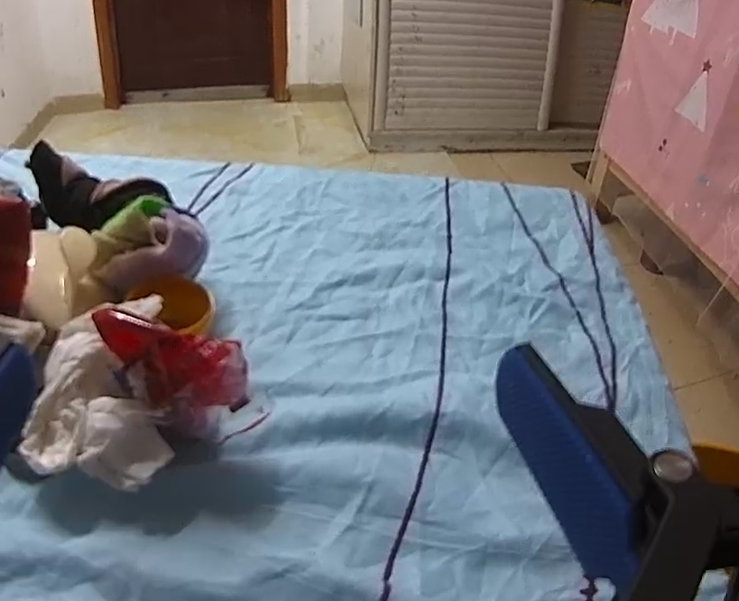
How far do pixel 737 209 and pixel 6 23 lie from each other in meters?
2.62

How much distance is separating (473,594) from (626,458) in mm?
117

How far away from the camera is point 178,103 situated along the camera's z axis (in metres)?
2.45

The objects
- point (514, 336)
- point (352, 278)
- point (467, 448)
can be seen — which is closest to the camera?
point (467, 448)

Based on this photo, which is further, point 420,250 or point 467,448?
point 420,250

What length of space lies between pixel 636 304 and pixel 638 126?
1.43m

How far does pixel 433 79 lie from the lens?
6.546 feet

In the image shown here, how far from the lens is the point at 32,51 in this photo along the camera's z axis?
1997mm

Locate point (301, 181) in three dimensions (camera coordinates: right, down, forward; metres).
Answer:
(-0.046, -0.082, 0.377)

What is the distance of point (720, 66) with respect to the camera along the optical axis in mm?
1138

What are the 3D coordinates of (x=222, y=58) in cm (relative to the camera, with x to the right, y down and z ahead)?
(-67.6, -113.7, 237.5)

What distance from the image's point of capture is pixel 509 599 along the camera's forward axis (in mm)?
171

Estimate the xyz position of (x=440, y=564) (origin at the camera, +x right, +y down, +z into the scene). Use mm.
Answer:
(29, 94, 182)

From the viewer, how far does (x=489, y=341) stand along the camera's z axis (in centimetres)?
27.3

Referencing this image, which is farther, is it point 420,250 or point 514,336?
point 420,250

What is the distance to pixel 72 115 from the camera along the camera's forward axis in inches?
90.15

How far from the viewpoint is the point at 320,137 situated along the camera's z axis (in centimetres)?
222.4

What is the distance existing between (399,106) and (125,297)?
195.1 centimetres

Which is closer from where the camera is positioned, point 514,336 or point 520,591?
point 520,591

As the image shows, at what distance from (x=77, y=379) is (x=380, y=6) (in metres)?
1.92

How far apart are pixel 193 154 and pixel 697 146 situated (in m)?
1.77

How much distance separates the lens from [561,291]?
0.30 m

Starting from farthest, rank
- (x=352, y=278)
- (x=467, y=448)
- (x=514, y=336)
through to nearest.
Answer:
(x=352, y=278)
(x=514, y=336)
(x=467, y=448)
